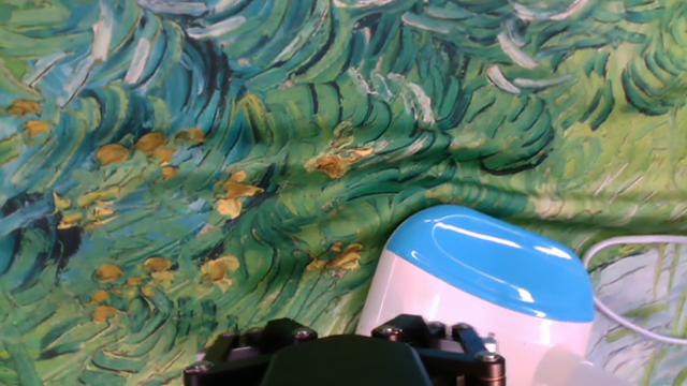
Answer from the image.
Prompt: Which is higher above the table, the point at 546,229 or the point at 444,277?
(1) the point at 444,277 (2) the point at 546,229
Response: 1

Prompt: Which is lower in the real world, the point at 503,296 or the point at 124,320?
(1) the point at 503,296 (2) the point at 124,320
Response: 2

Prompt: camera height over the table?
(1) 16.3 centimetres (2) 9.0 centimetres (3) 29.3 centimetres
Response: 3

